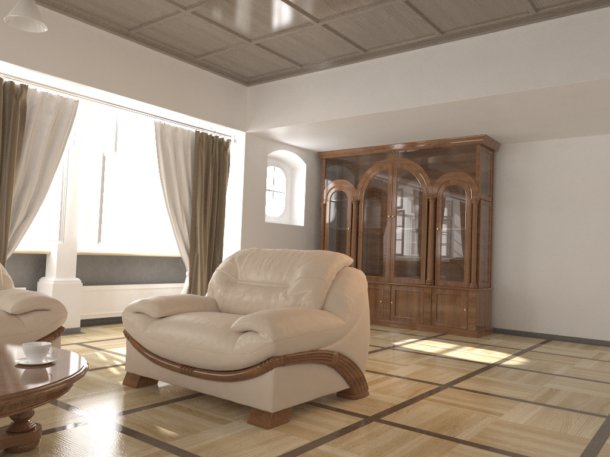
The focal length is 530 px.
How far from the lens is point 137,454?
2.23 metres

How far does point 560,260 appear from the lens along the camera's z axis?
19.7 ft

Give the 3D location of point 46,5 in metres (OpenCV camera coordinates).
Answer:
(-2.15, -1.86, 4.40)

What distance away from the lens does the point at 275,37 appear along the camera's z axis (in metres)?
4.95

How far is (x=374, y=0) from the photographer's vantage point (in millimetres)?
4198

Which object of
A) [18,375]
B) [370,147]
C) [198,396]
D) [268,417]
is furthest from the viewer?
[370,147]

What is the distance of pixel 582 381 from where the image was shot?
395 centimetres

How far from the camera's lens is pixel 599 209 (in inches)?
228

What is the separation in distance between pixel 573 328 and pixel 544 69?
304 centimetres

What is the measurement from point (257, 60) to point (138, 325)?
340 centimetres

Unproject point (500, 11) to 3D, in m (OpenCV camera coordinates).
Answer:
(1.59, -1.77, 4.30)

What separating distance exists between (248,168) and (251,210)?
0.51 metres

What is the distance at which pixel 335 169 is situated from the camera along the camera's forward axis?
23.9ft

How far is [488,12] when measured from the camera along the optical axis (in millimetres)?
4315

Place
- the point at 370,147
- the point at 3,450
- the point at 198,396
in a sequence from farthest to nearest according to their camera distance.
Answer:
the point at 370,147 → the point at 198,396 → the point at 3,450

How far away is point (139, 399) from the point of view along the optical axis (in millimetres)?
3027

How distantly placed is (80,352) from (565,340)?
16.4 ft

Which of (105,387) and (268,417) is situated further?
(105,387)

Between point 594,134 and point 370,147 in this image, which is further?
point 370,147

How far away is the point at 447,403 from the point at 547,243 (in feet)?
11.8

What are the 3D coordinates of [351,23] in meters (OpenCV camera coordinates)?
(0.40, -1.80, 4.63)

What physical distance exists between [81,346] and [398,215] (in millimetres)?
3925

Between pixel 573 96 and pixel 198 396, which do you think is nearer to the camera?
pixel 198 396
